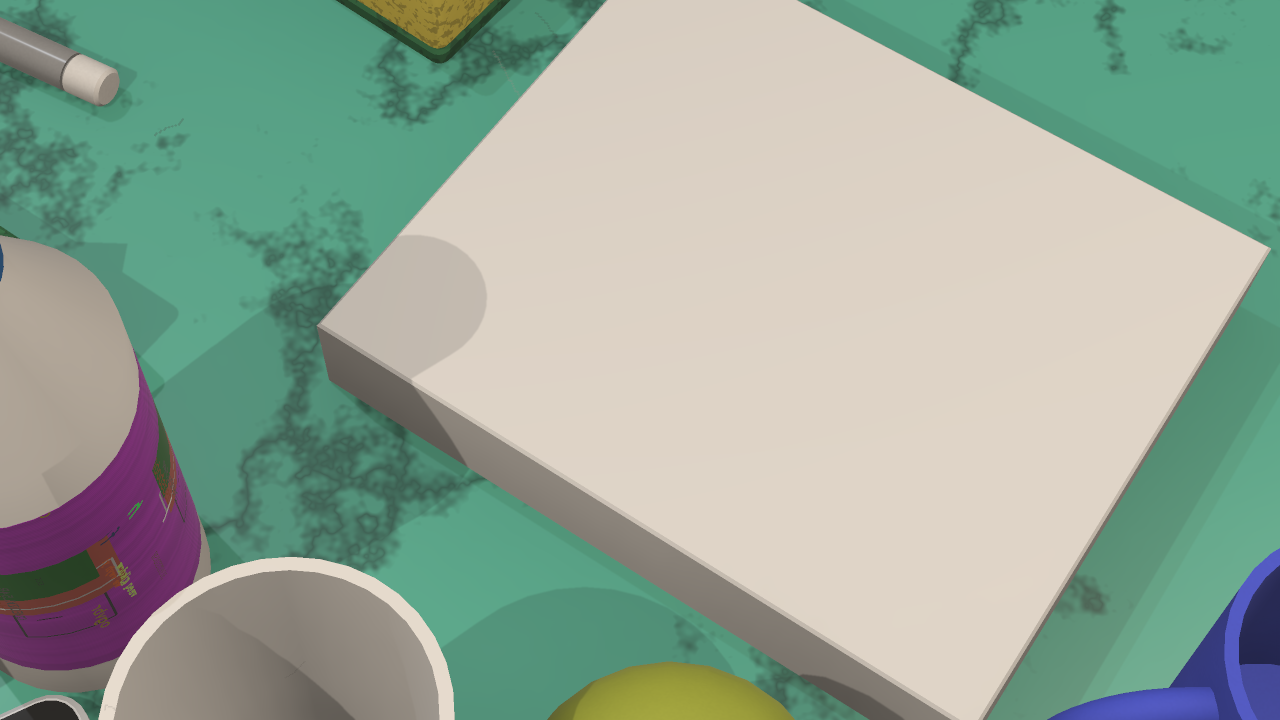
Of point <42, 634> and point <411, 18>, which one is farther from the camera? Reply in plain English.
Answer: Point <411, 18>, it's more distant.
Depth-wise, which is further back, point <751, 429> or point <87, 351>? Reply in plain English.
Answer: It's point <751, 429>.
distance from camera to point <808, 13>? Roughly is fine. Reply in plain English.
Answer: I'd estimate 22 in.
